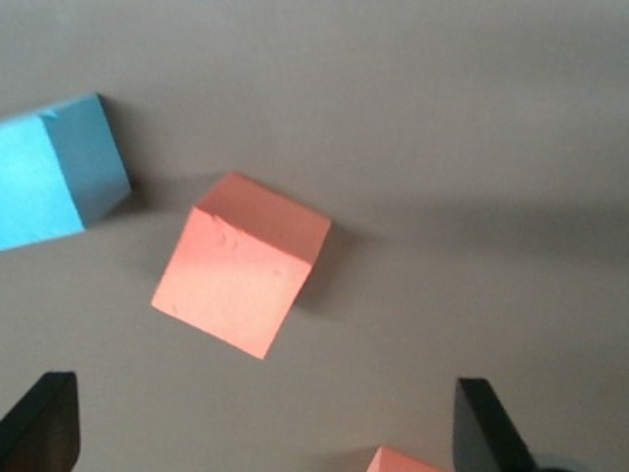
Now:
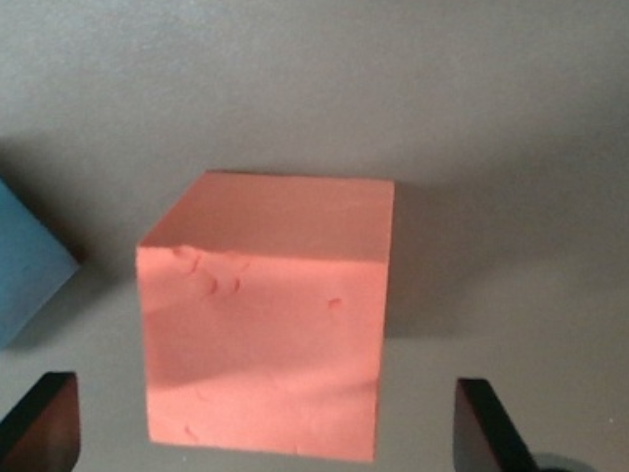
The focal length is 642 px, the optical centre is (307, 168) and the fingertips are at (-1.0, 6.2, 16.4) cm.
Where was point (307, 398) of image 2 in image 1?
[243, 315]
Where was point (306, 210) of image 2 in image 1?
[280, 219]
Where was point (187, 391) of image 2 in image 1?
[183, 287]
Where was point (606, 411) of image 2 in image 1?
[393, 393]
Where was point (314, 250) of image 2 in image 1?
[279, 244]
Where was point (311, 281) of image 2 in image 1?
[271, 258]
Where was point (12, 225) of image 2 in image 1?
[107, 154]
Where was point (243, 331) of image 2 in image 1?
[227, 269]
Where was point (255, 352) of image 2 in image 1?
[228, 282]
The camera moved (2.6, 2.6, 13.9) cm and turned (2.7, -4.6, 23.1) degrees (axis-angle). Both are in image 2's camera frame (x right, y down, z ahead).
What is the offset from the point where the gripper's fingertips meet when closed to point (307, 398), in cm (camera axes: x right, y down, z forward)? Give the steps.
In image 1: (243, 315)
Lens distortion: small
Without the rotation = (243, 315) rotated by (-2.7, 4.6, -23.1) degrees = (362, 350)
Parallax in x = 362 − 307 = 55 px
Pixels from centre = 362 − 307 = 55 px
Depth = (focal length × move right − pixels from centre × move ahead) / parallax = (642 × 2.6 − 55 × 13.9) / 55 = (1669.2 − 764.5) / 55 = 904.7 / 55 = 16.4 cm
Right of the camera = (x − centre x) × depth / focal length = (307 − 307) × 16.4 / 642 = 0.0 cm
Down from the camera = (y − centre y) × depth / focal length = (398 − 168) × 16.4 / 642 = 5.9 cm
Offset = (right, down, depth) − fingertips = (0.0, 5.9, 16.4) − (-1.0, 6.2, 16.4) = (1.0, -0.3, 0.0) cm
Between the fingers? yes
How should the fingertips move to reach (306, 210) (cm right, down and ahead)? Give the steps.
In image 1: (280, 219)
Lens distortion: small
Without the rotation = (280, 219) rotated by (-2.7, 4.6, -23.1) degrees = (359, 245)
Parallax in x = 359 − 306 = 53 px
Pixels from centre = 359 − 307 = 52 px
Depth = (focal length × move right − pixels from centre × move ahead) / parallax = (642 × 2.6 − 52 × 13.9) / 53 = (1669.2 − 722.8) / 53 = 946.4 / 53 = 17.9 cm
Right of the camera = (x − centre x) × depth / focal length = (306 − 307) × 17.9 / 642 = 0.0 cm
Down from the camera = (y − centre y) × depth / focal length = (210 − 168) × 17.9 / 642 = 1.2 cm
Offset = (right, down, depth) − fingertips = (0.0, 1.2, 17.9) − (-1.0, 6.2, 16.4) = (1.0, -5.0, 1.5) cm
Between the fingers? no
